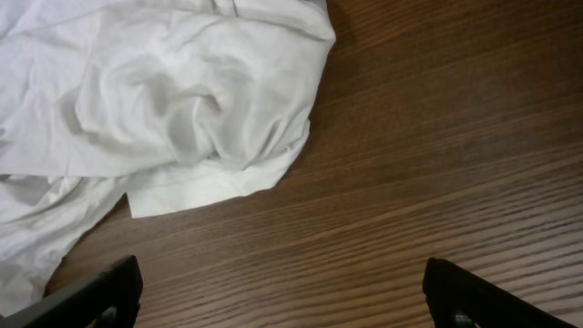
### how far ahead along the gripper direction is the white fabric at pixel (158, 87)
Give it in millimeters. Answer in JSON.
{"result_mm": 161}

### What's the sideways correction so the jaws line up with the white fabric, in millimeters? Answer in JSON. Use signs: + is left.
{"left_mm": 102}

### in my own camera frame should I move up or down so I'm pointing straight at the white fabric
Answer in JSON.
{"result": "up"}

